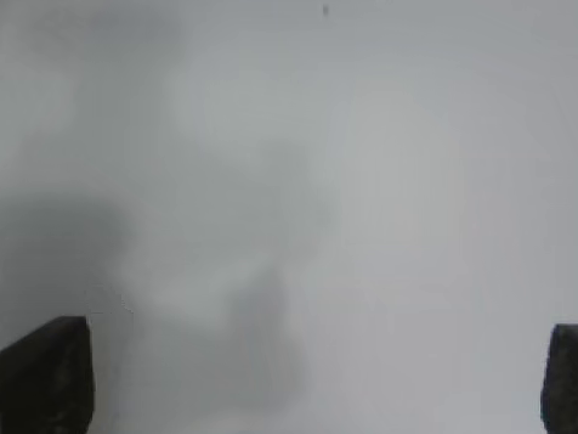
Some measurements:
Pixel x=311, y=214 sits 42.8 centimeters from the camera.
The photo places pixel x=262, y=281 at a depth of 39.7 centimeters.
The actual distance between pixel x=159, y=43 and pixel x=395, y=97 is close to 20.8 centimeters.
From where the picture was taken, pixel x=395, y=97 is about 49.5 centimeters away.
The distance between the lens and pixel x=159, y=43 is 54.1 centimeters.
